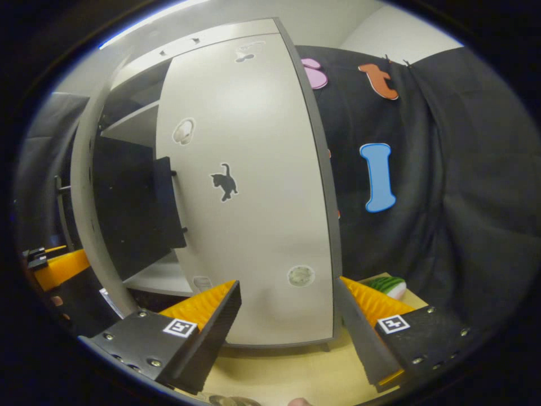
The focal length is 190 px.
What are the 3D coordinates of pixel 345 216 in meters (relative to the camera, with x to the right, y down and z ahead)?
(0.279, 0.055, 0.626)

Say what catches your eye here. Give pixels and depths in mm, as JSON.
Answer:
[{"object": "grey two-door cabinet", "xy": [261, 237], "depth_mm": 265}]

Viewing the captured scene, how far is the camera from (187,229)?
0.883 ft

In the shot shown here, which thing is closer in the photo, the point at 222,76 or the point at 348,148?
the point at 222,76

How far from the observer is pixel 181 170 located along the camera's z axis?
257 mm

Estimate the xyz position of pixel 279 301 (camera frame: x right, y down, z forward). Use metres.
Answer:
(0.013, 0.203, 0.281)

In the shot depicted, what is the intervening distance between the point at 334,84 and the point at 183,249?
2.694ft

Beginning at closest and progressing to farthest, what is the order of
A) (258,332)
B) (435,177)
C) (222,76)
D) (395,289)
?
(222,76), (258,332), (395,289), (435,177)

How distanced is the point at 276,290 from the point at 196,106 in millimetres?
381

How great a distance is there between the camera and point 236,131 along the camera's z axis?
0.246m

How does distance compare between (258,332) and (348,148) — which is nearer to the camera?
(258,332)

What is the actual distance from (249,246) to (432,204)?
2.761ft

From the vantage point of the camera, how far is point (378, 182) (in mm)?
604

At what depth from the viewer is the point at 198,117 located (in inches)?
9.68

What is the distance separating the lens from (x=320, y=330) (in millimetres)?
292

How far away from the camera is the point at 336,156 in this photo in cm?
60.5

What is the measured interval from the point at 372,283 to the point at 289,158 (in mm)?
511

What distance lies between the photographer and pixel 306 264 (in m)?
0.267
